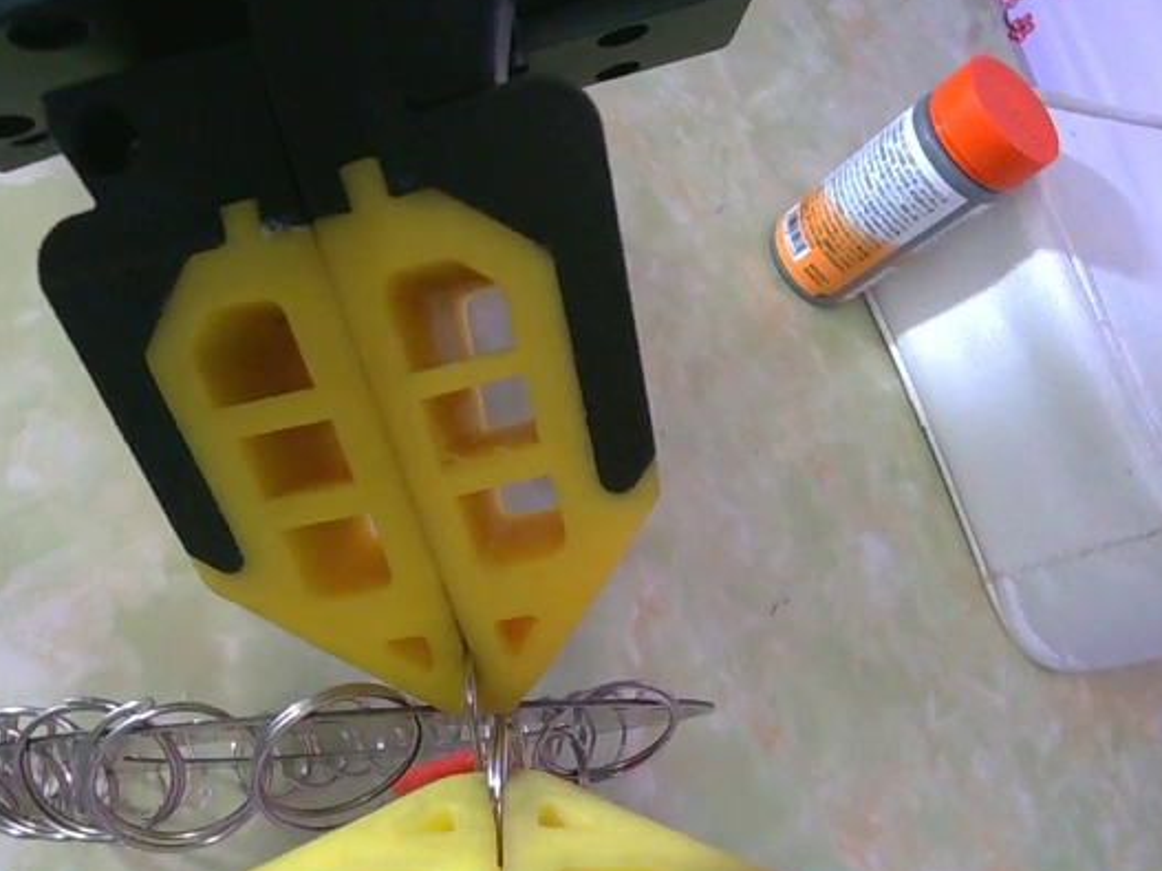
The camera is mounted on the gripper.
Query: How much jaw opening does the orange-capped small bottle require in centimetres? Leave out the unit.
Result: 4.8
